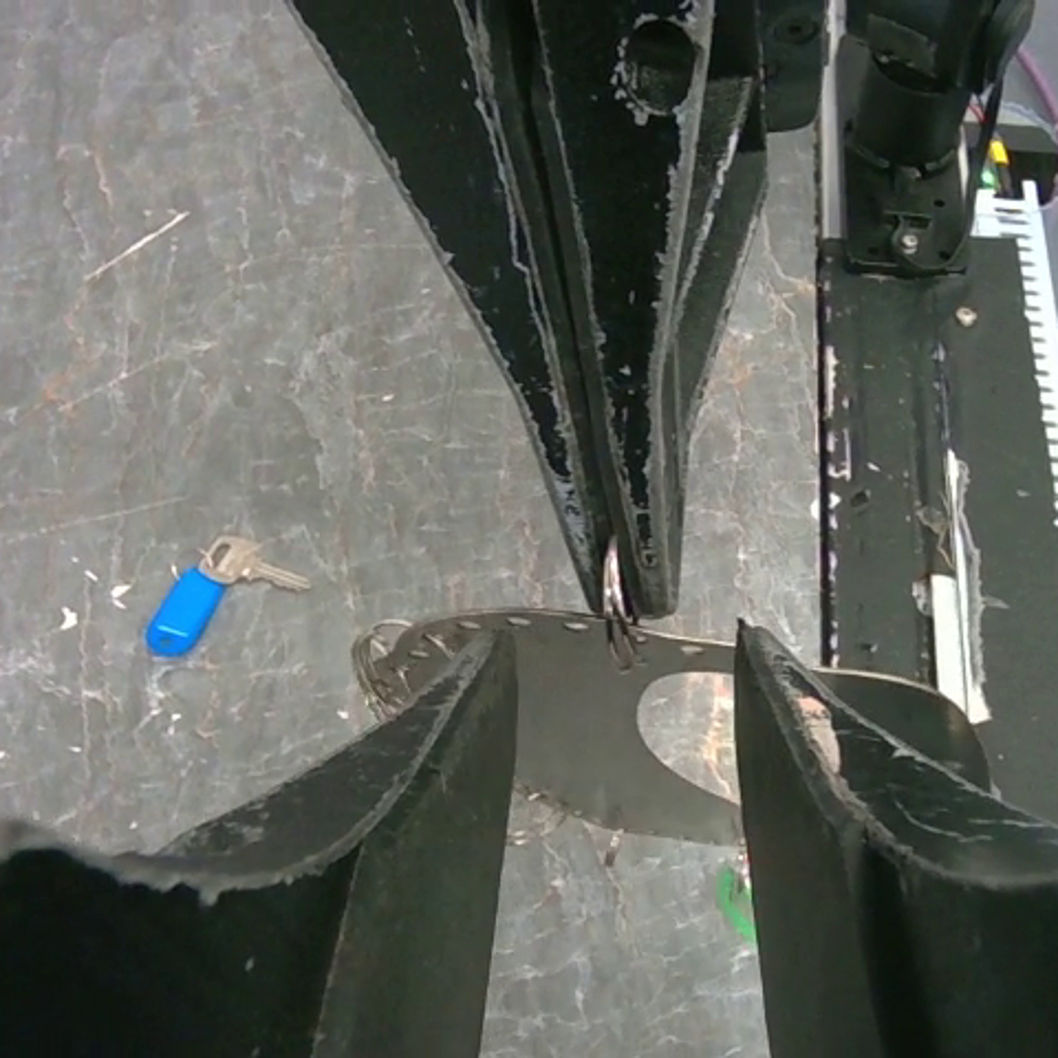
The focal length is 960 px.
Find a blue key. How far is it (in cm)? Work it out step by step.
Position in the image: (195, 596)
Edge pixels: (159, 656), (206, 578)
Apparent span = √((206 − 159)² + (656 − 578)²) = 91 px
Physical span ≈ 4.0 cm
Distance from the camera = focal length × physical span ÷ apparent span = 960 × 4.0 ÷ 91 = 42.2 cm
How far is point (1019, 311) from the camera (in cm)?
52.3
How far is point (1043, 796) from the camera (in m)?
0.404
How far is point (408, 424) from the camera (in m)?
0.489
